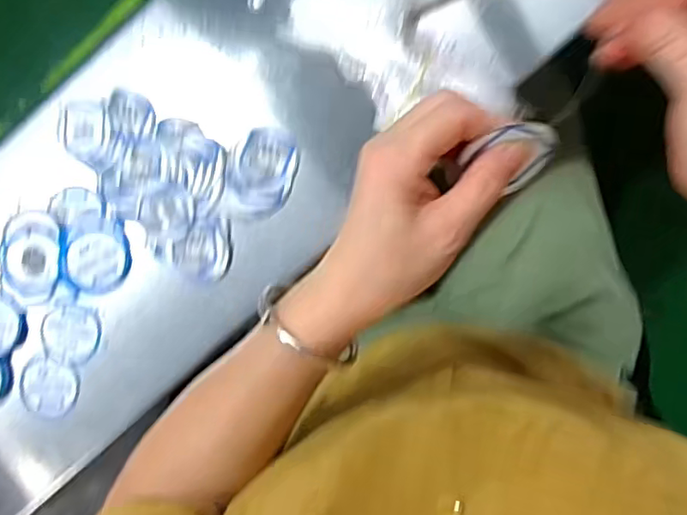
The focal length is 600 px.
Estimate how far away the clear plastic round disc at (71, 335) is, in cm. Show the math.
Edge pixels: (71, 305), (71, 365)
Real span: about 4.8 cm
Span in the image = 365 - 305 = 60 px
Distance from the camera = focal length * real span / span in the image = 600 * 4.8 / 60 = 48.0 cm
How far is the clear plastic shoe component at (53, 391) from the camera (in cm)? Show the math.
Edge pixels: (47, 358), (47, 418)
Real span: about 4.8 cm
Span in the image = 418 - 358 = 60 px
Distance from the camera = focal length * real span / span in the image = 600 * 4.8 / 60 = 48.0 cm
